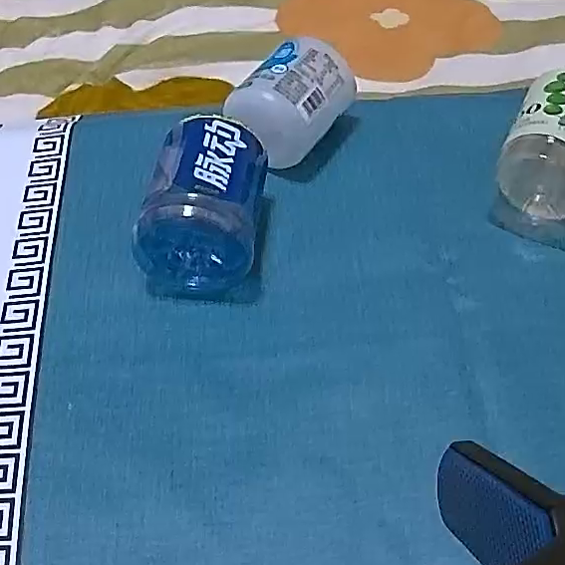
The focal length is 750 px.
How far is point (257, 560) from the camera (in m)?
0.315
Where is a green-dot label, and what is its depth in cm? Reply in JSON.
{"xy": [560, 111], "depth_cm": 40.0}
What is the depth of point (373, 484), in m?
0.333
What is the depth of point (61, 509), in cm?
33.8
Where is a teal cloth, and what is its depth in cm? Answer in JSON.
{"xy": [319, 369], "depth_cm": 37.8}
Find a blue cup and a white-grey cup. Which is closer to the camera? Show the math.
Blue cup: pixel (205, 206), depth ~ 37.6 cm
White-grey cup: pixel (292, 96), depth ~ 43.6 cm
Depths: 37.6 < 43.6
Closer: blue cup
